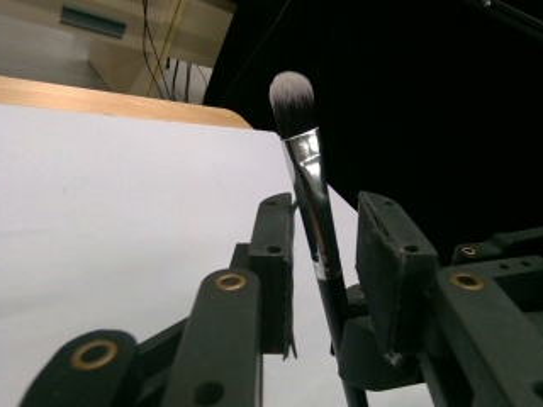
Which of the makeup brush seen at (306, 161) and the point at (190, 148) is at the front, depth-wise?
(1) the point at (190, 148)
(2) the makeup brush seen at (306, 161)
(2)
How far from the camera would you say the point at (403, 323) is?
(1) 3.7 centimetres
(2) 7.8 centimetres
(2)
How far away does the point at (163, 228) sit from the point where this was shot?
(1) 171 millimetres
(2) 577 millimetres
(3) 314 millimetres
(3)
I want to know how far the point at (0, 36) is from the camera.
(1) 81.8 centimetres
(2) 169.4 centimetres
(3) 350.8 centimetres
(2)
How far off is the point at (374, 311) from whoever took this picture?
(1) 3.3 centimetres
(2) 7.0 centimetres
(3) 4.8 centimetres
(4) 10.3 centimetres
(4)
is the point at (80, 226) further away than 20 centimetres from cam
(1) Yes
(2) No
(1)
